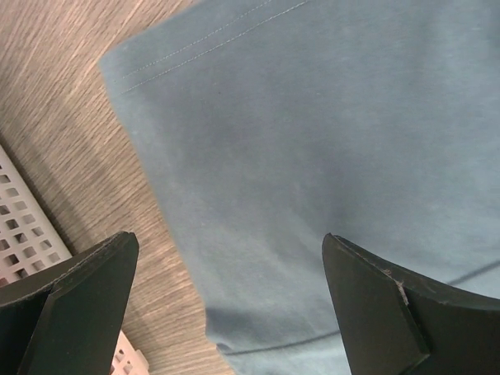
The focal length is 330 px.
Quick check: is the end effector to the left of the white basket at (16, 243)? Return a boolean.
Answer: false
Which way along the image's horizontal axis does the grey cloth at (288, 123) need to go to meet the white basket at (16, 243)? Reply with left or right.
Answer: left
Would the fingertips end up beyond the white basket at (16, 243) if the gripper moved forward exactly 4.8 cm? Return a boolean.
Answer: true
